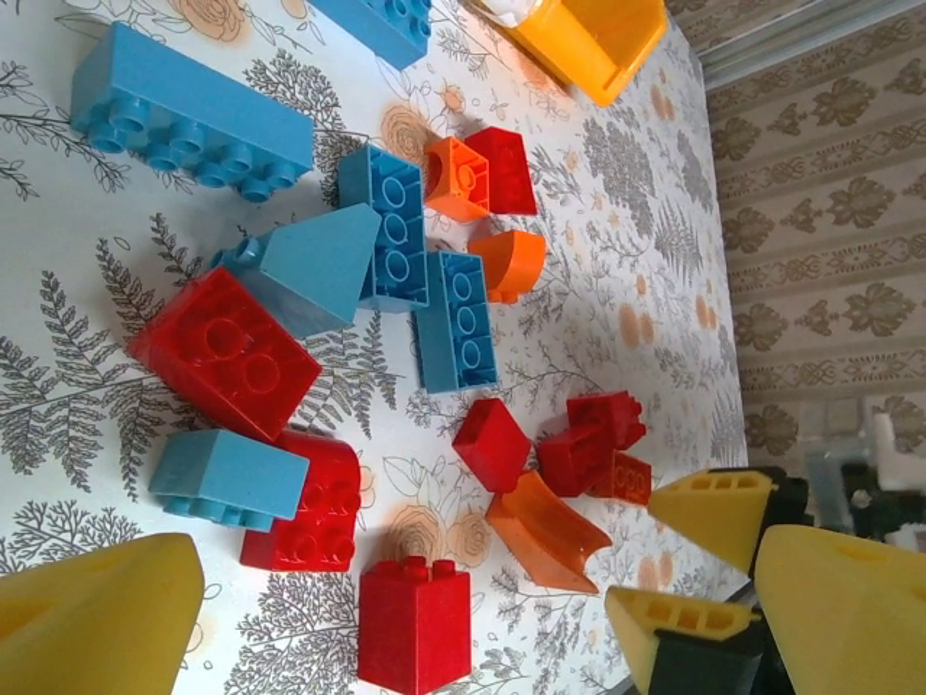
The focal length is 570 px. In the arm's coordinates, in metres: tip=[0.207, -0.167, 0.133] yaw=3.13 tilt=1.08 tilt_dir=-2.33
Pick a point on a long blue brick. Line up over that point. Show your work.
Long blue brick: at (146, 100)
Spot straight below the gripper: (199, 533)
Error right in the image ≈ -0.030 m
Error up in the image ≈ 0.114 m
Image right, in the arm's axes = (cos(yaw), sin(yaw)) = (cos(3.13), sin(3.13)) = (-1.000, 0.012)
Image up, in the arm's axes = (-sin(yaw), cos(yaw)) = (-0.012, -1.000)
Move = error right · image right + error up · image up = -0.030 · (-1.000, 0.012) + 0.114 · (-0.012, -1.000) = (0.029, -0.114) m
New position = tip + move = (0.207, -0.167) + (0.029, -0.114) = (0.236, -0.281) m
Length of the move = √(0.029² + (-0.114)²) = 0.118 m
Lined up already (within 0.02 m)? 0.118 ≥ 0.02, so no
